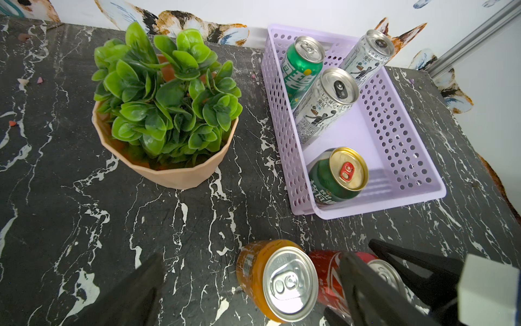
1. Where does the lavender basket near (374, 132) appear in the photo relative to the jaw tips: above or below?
Above
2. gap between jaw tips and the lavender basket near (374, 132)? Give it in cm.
About 42.9cm
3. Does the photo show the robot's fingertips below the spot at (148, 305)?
No
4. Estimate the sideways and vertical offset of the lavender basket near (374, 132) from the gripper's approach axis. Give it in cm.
Right by 27.1cm / down by 4.7cm
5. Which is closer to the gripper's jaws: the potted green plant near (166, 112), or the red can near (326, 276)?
The potted green plant
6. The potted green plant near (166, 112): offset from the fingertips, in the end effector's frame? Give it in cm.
Left by 7.7cm / up by 5.0cm / forward by 9.6cm
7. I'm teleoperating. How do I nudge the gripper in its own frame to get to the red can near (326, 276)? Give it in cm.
Right by 8.6cm / down by 12.6cm / forward by 7.1cm
